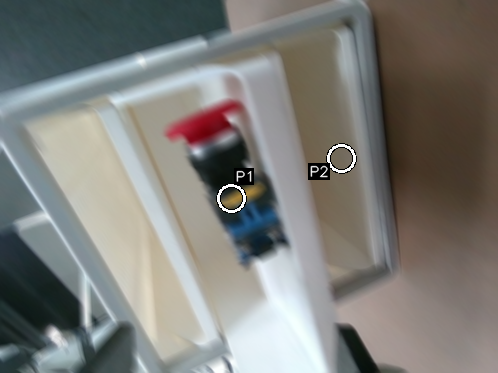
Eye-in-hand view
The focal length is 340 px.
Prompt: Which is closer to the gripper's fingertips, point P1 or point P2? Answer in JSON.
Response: {"answer": "point P1"}

